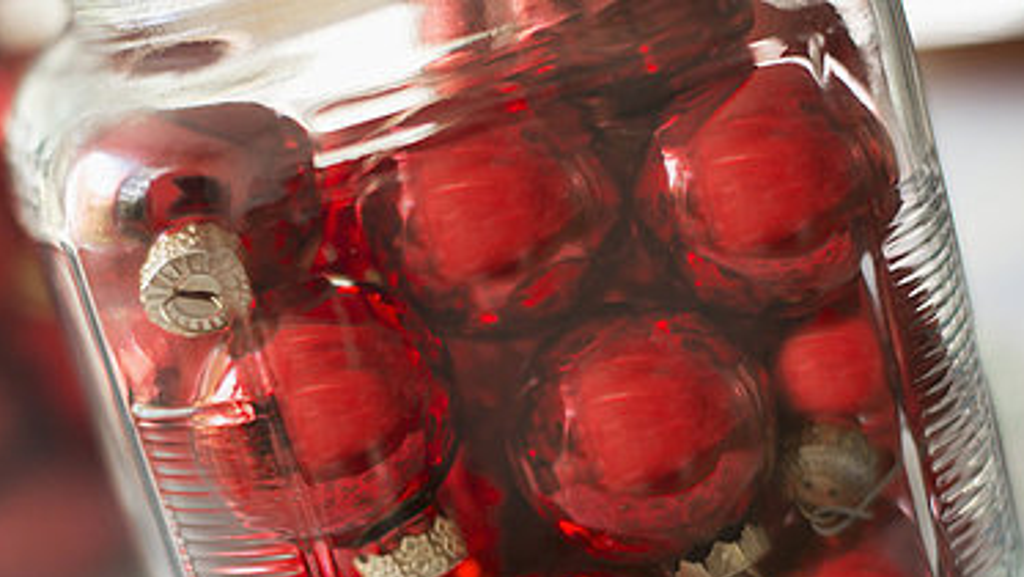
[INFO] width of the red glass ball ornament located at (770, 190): 1 in.
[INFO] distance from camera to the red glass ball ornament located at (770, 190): 10 in.
